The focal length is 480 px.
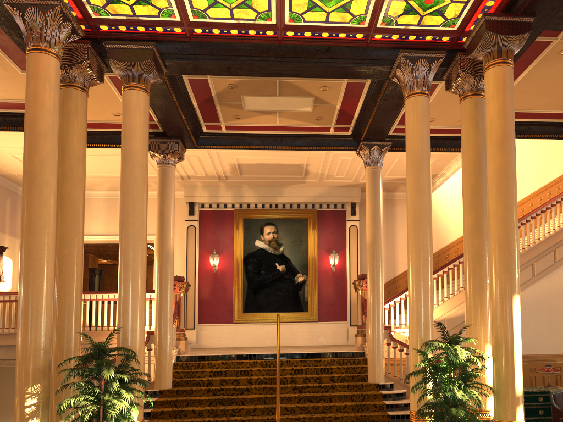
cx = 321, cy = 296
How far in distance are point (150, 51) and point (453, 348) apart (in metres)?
5.51

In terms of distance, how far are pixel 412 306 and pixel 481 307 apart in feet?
3.14

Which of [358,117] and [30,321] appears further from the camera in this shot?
[358,117]

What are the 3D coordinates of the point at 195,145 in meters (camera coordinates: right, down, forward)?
(-2.63, -3.15, 10.01)

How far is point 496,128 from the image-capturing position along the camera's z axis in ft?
19.6

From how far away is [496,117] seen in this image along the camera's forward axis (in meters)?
5.98

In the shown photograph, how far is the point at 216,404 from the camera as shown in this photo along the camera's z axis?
29.6 feet

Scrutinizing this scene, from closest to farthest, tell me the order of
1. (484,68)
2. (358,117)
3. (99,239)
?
(484,68)
(358,117)
(99,239)

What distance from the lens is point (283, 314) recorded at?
14.5 m

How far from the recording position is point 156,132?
32.5 ft

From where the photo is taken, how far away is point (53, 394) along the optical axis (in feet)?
20.0

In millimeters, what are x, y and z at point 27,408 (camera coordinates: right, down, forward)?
(-3194, 1240, 5269)

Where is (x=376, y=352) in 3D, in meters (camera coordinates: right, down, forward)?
(1.18, 1.14, 9.67)

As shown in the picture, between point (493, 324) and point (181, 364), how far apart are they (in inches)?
263

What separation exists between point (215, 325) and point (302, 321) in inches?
103

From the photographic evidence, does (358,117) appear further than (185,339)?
No

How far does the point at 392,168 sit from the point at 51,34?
891cm

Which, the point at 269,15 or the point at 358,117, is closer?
the point at 269,15

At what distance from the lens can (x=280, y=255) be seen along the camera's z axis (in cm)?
1457

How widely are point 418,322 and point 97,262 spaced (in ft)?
47.3

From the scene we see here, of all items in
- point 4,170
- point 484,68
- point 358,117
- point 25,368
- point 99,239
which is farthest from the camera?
point 99,239

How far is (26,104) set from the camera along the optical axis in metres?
5.52

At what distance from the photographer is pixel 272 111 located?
29.9 ft
